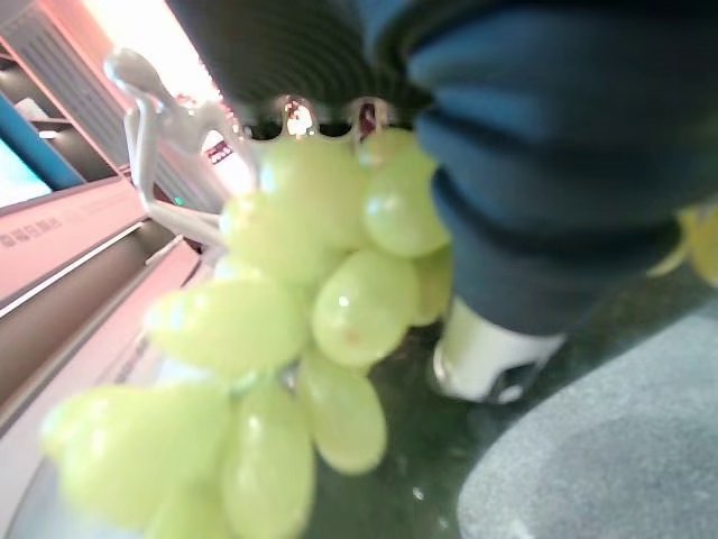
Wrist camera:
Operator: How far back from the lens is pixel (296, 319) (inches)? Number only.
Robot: 3.2
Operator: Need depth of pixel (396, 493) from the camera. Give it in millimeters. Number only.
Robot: 119
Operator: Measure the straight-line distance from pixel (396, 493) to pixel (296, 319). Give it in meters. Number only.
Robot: 0.077
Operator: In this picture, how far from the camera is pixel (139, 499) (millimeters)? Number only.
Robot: 72
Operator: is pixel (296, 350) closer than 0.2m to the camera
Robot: Yep
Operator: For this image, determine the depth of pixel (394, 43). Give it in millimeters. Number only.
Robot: 51
